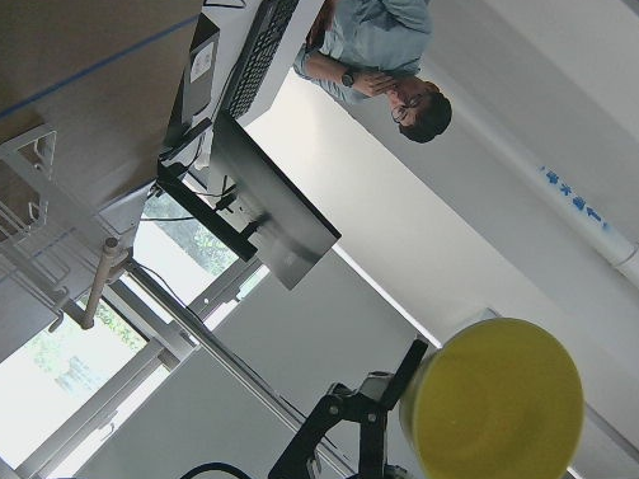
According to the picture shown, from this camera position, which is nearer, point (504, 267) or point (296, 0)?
point (296, 0)

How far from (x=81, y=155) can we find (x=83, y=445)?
2028 millimetres

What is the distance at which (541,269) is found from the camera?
7.943ft

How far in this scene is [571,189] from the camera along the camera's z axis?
2.52 m

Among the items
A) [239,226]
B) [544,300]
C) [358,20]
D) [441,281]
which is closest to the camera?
[239,226]

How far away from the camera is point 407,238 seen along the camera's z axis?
266.0 centimetres

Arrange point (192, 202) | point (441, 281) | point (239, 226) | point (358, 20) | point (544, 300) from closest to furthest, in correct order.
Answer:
point (192, 202)
point (239, 226)
point (358, 20)
point (544, 300)
point (441, 281)

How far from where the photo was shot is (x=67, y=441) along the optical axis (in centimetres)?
241.0

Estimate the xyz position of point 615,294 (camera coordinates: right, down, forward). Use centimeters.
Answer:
(124.6, 23.0, 249.5)

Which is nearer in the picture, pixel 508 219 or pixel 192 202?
pixel 192 202

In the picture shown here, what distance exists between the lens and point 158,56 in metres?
0.80

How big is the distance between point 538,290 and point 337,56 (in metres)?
1.22

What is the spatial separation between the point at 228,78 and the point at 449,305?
69.22 inches

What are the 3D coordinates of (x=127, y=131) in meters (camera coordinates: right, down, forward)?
(-0.291, -0.164, 0.897)

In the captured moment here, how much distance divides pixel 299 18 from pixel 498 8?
1.43m

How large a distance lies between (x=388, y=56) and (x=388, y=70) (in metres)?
0.06

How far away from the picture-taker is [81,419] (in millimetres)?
2471

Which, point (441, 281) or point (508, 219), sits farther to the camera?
point (441, 281)

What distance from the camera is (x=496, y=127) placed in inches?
97.82

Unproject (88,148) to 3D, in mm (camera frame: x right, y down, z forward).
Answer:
(-328, -130, 836)

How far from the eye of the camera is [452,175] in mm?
2450

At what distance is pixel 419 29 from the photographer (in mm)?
2024

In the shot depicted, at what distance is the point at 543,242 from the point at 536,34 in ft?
2.86
